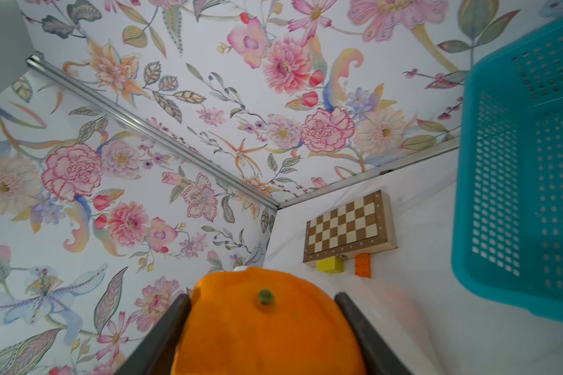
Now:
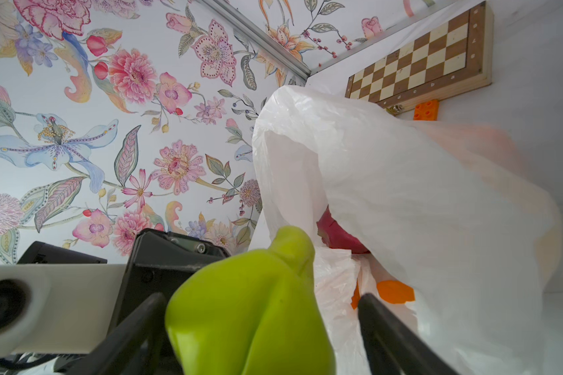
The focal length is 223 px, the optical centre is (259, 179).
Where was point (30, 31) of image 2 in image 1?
[47, 198]
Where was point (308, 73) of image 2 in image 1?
[277, 205]
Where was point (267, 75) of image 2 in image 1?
[243, 209]
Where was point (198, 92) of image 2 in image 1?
[183, 230]
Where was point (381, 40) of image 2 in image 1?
[327, 194]
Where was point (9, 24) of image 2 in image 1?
[31, 194]
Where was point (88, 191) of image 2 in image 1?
[61, 344]
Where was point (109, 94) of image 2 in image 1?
[103, 241]
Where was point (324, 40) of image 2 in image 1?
[286, 186]
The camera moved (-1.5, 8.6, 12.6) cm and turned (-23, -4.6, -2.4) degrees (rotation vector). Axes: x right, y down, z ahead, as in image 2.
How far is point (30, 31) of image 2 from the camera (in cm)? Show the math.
Match in image 1: (47, 198)
Lens distortion: small, but non-square pixels can throw off triangulation
Depth ≈ 50.9 cm
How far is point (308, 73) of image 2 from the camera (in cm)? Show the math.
Match in image 1: (277, 205)
Lens distortion: small, but non-square pixels can throw off triangulation
Depth ≈ 81.2 cm
